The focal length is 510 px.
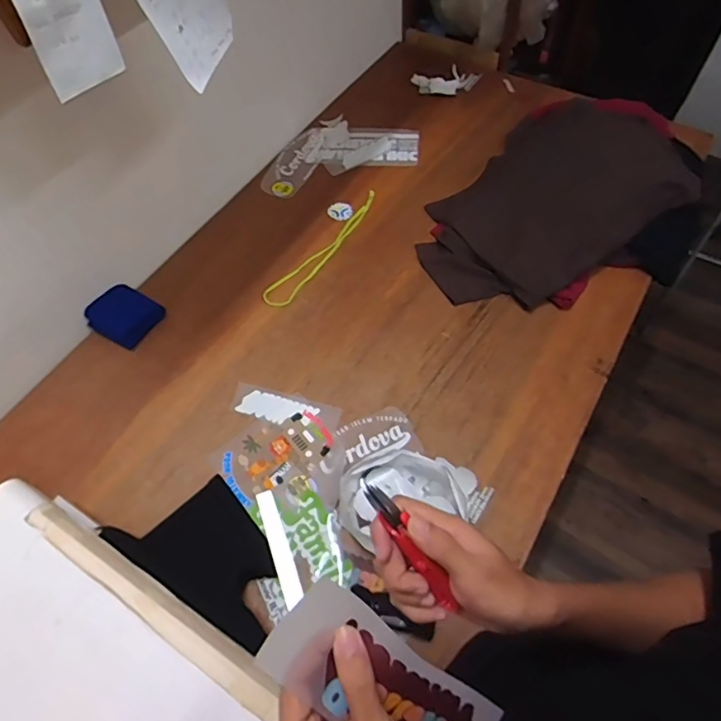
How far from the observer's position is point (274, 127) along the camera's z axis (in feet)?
4.10

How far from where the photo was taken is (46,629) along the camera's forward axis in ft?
1.93

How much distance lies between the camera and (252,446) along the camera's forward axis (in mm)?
878

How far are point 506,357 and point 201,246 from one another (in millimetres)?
695

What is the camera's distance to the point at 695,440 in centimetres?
172.6

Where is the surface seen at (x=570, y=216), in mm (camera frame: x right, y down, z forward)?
(444, -304, 1070)

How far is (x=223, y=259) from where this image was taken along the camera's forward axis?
110.3 cm

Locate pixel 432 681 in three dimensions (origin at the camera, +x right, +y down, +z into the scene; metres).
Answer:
(0.045, 0.204, 0.322)

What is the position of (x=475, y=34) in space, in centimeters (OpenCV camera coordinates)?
(30.4, -86.7, 134.9)

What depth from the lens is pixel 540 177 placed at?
3.651 ft

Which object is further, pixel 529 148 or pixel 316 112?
pixel 316 112

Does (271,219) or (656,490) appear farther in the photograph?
(656,490)

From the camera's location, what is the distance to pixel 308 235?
44.73 inches

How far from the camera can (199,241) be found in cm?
113.7

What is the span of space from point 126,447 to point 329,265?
532mm

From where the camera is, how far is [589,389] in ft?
3.01

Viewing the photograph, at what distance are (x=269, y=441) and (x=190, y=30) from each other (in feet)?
1.97

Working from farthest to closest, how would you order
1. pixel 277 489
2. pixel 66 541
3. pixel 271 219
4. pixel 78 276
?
pixel 271 219 > pixel 78 276 > pixel 277 489 > pixel 66 541

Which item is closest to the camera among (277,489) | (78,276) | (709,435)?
(277,489)

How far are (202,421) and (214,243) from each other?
1.419ft

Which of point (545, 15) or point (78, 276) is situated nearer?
point (78, 276)

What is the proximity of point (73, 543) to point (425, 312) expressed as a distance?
694 millimetres

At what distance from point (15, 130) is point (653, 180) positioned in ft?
4.00
